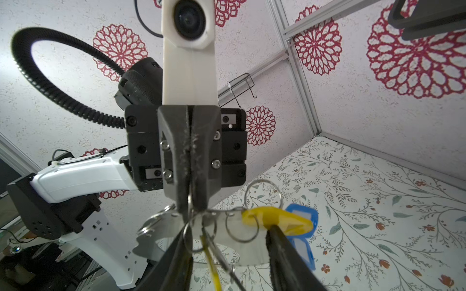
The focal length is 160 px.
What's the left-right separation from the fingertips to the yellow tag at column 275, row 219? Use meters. I'd say 0.025 meters to the right.
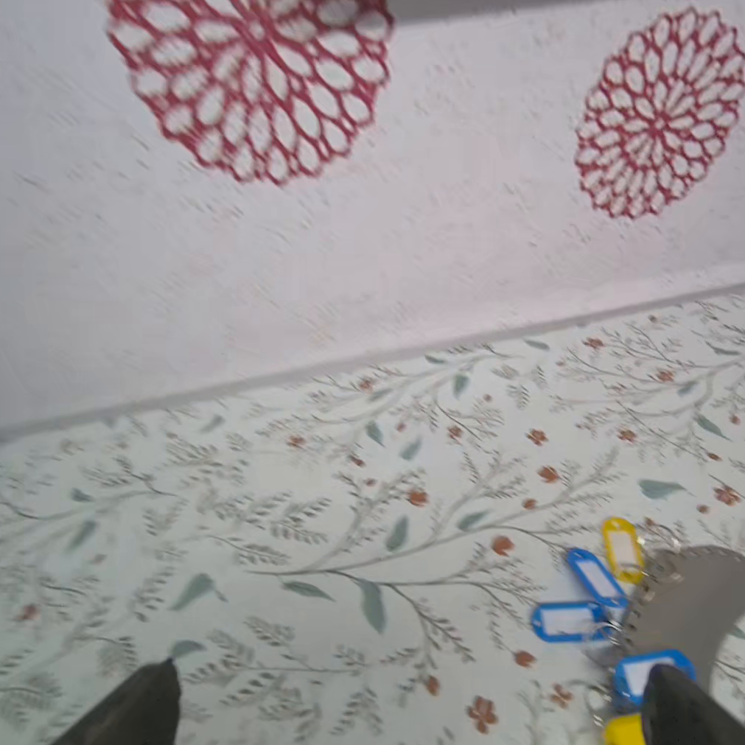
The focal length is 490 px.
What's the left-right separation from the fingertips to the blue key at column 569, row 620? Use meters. I'd say 0.106 meters to the right.
